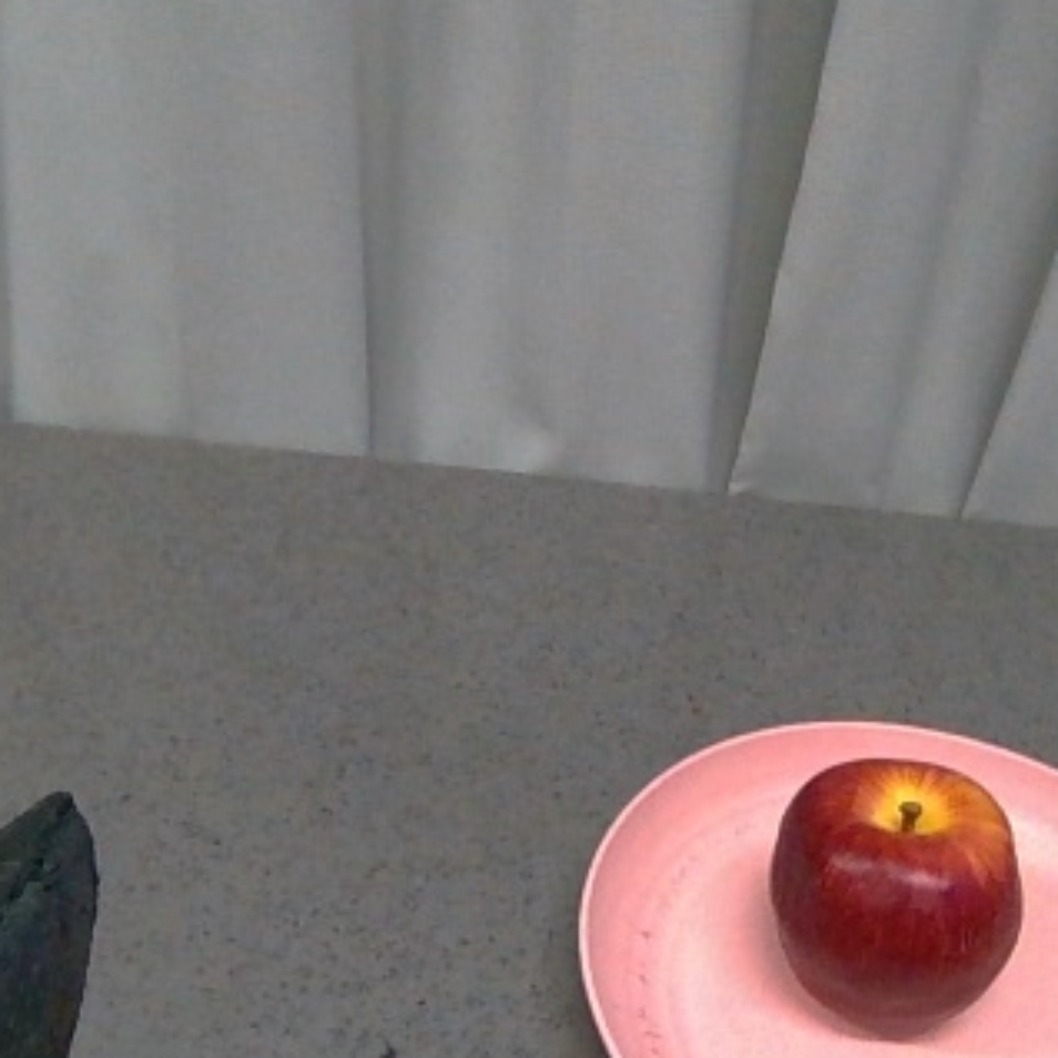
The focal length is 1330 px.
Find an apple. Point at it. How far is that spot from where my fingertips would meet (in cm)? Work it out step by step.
Where the fingertips would meet: at (645, 836), depth: about 10.2 cm
Apple: at (893, 860), depth: about 39.3 cm
Ahead = object depth - fingertip depth = 39.3 - 10.2 = 29.1 cm
Right of the fingertips: about 10.3 cm
Down from the fingertips: about 6.0 cm
Total distance = sqrt(ahead^2 + right^2 + down^2) = sqrt(29.1^2 + 10.3^2 + 6.0^2) = 31.4 cm
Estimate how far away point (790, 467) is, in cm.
73.7
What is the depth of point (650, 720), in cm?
56.8
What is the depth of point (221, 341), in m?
0.736
